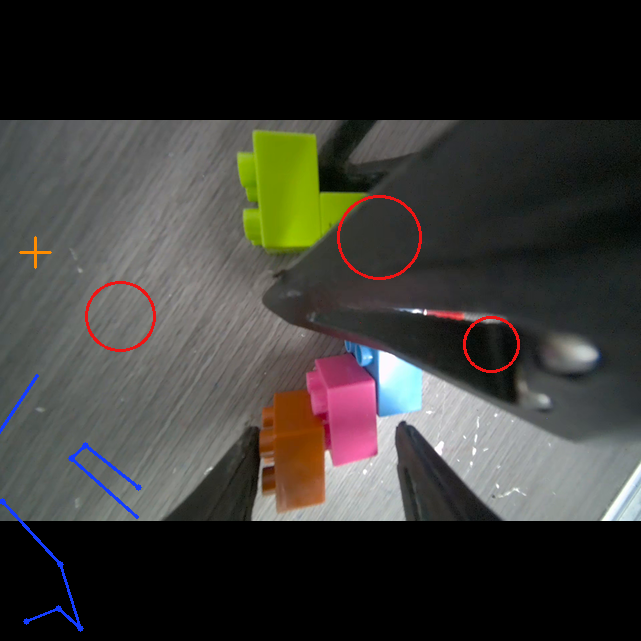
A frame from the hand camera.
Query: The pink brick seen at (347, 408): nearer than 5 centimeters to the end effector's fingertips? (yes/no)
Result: yes
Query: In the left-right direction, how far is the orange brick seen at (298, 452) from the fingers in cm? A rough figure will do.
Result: left: 1 centimeter
